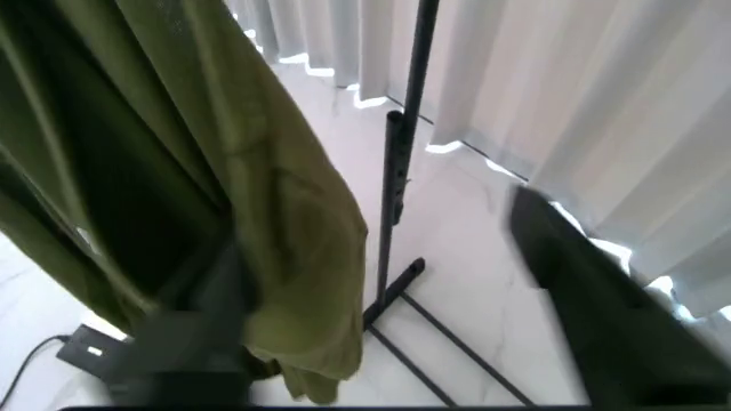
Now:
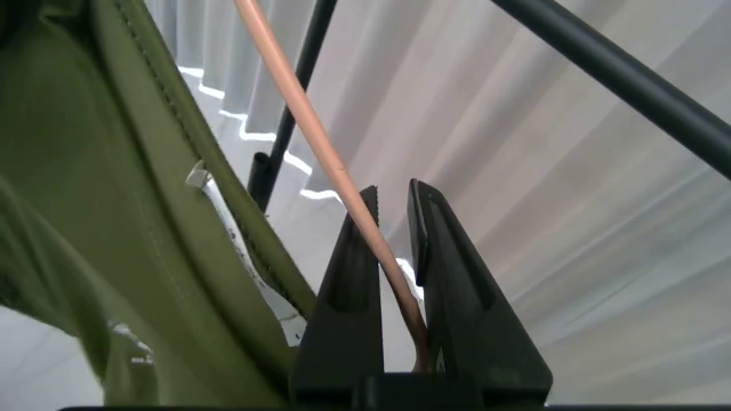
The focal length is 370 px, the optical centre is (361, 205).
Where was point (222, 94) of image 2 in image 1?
[331, 71]
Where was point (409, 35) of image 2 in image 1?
out of view
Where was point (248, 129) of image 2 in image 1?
[362, 97]
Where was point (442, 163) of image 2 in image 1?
[595, 75]
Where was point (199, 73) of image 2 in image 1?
[303, 58]
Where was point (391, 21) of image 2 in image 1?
out of view
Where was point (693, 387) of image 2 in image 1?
out of view
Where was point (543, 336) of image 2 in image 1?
out of view
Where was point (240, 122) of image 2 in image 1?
[353, 93]
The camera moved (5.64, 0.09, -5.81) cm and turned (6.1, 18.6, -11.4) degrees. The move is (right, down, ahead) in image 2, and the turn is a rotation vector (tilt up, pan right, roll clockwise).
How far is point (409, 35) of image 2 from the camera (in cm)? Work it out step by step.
In image 1: out of view, so can't triangulate
Depth by eye: about 111.1 cm
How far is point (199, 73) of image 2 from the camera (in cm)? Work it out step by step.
In image 1: (303, 58)
Lens distortion: small
Without the rotation = (303, 58) rotated by (-6.1, -18.6, 11.4) degrees = (204, 69)
Parallax in x = 204 - 199 = 5 px, too small to triangulate
Depth by eye: about 175.2 cm
